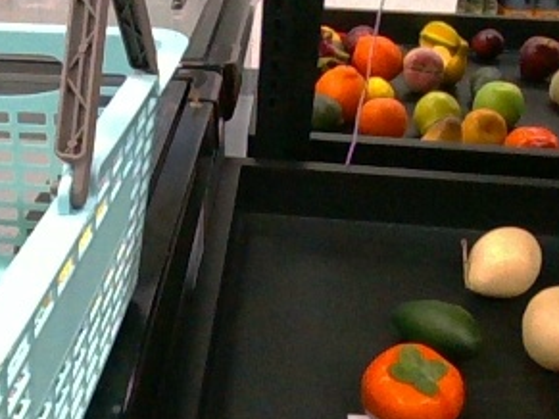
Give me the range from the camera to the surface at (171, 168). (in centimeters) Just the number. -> 74.9
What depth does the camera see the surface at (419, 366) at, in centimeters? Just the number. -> 65.5
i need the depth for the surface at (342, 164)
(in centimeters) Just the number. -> 106.2
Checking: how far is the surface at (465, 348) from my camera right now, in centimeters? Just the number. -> 74.0
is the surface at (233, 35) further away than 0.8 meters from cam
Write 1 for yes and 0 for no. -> 1
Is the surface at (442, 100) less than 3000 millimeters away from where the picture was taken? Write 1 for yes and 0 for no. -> 1
